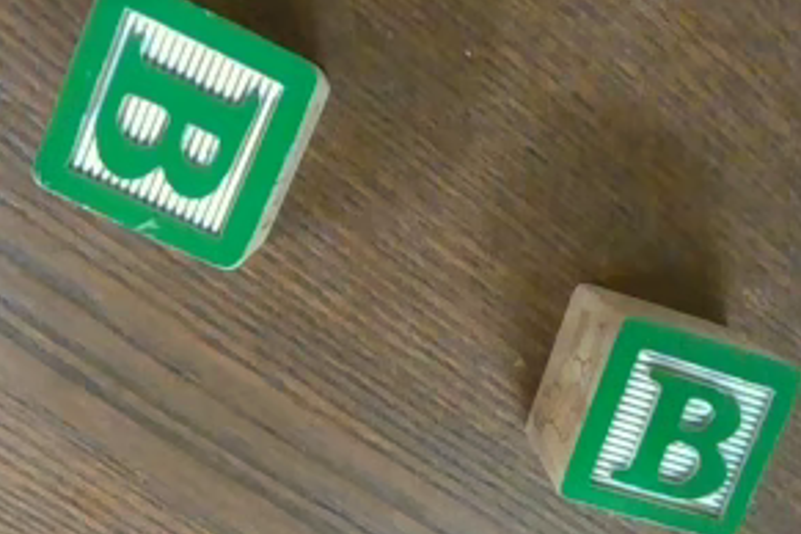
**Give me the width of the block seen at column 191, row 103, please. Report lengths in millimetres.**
Best guess: 31 millimetres.

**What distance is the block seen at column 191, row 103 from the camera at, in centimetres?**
Roughly 11.8 centimetres.

